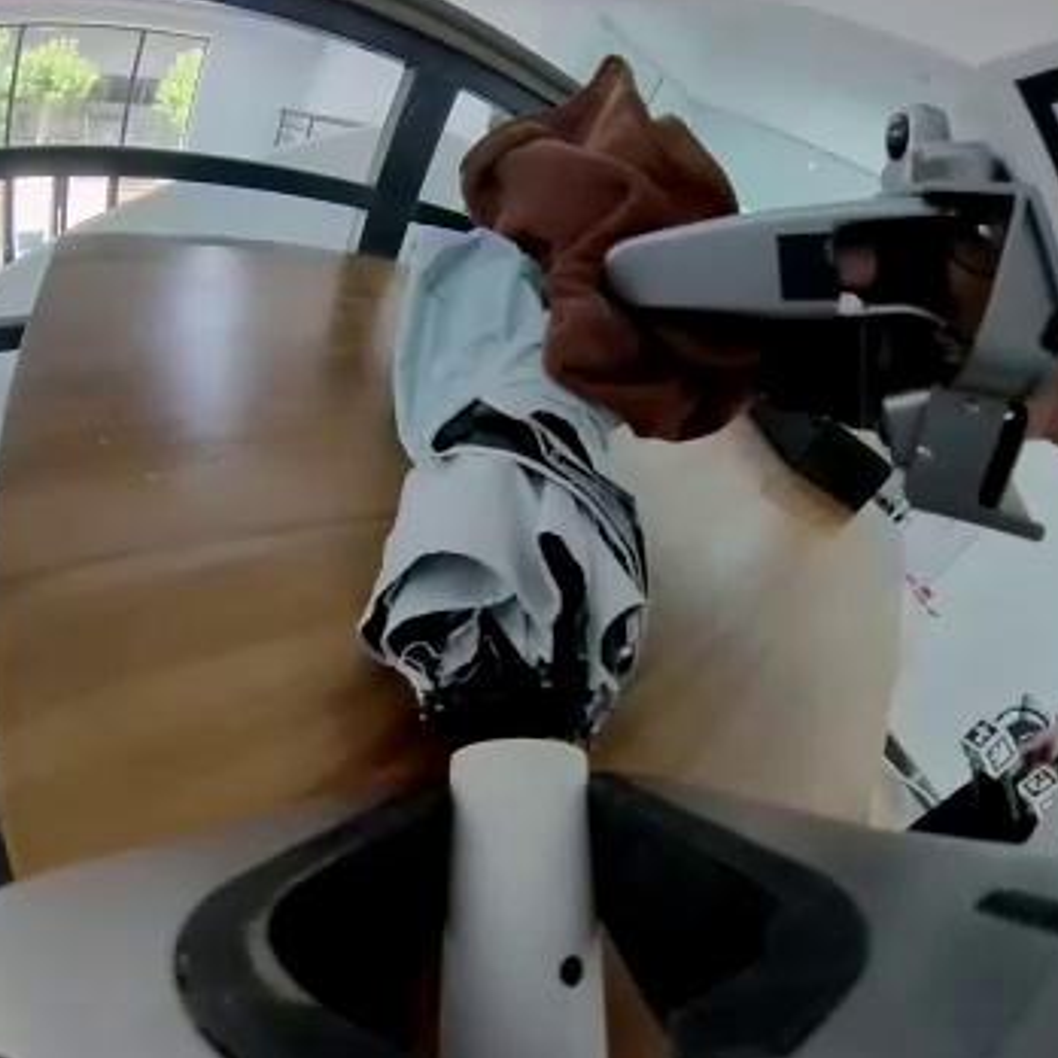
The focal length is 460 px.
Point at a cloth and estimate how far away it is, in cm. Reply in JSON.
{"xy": [506, 603], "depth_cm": 10.4}
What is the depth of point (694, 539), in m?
0.279
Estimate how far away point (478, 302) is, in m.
0.134
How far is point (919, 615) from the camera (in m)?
1.500
